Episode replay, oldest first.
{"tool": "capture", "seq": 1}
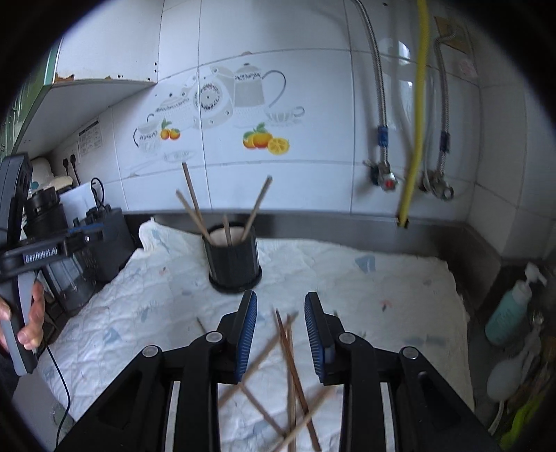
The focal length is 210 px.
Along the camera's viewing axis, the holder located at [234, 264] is 37.9 cm out.
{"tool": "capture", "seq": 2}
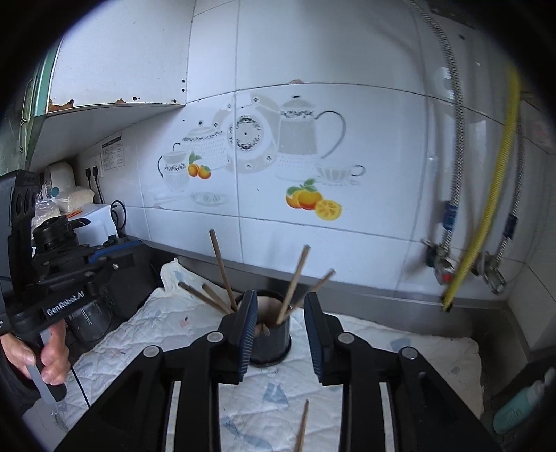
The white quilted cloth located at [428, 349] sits 31.3 cm from the camera.
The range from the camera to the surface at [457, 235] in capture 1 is 39.1 cm.
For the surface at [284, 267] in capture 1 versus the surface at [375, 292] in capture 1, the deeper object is the surface at [284, 267] in capture 1.
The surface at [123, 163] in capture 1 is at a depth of 48.9 cm.
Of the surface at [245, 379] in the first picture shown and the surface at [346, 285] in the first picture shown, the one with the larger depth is the surface at [346, 285] in the first picture shown.
